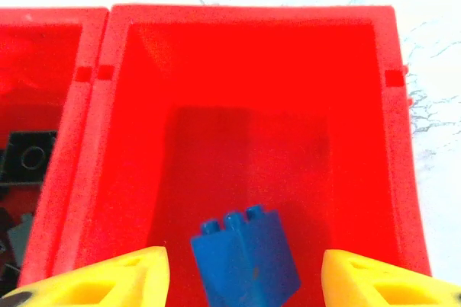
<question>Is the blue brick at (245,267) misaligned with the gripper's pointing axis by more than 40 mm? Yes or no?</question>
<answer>no</answer>
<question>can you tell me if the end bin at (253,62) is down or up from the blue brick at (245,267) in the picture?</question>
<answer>up</answer>
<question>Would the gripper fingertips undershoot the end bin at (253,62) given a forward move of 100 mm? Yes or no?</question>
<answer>no</answer>
